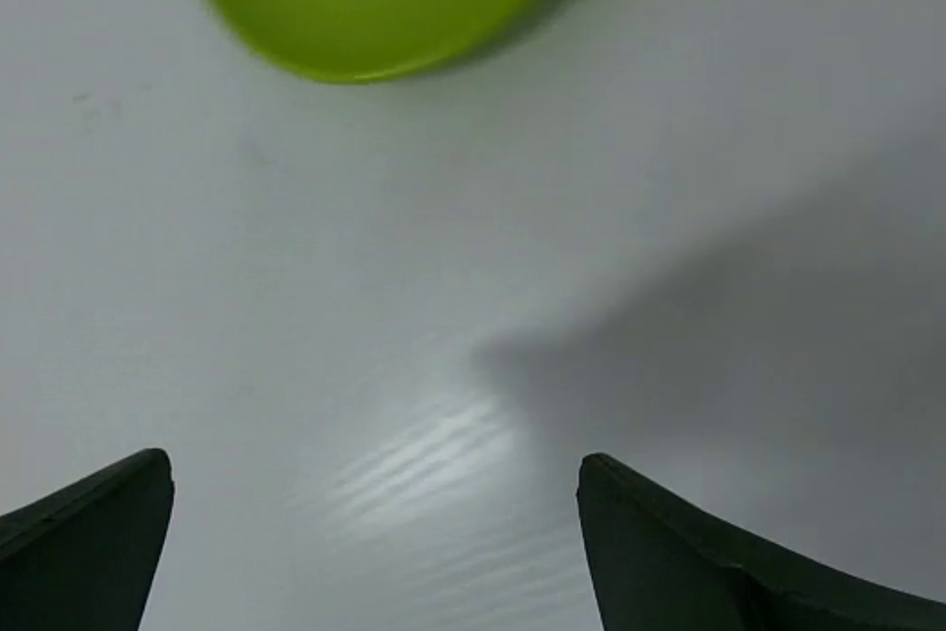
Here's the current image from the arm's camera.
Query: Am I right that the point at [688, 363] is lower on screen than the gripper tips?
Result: No.
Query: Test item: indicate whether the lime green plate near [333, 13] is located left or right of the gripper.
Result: Left.
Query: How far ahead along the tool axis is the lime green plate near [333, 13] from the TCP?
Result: About 5.7 inches.
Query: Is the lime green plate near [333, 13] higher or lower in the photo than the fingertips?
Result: Higher.
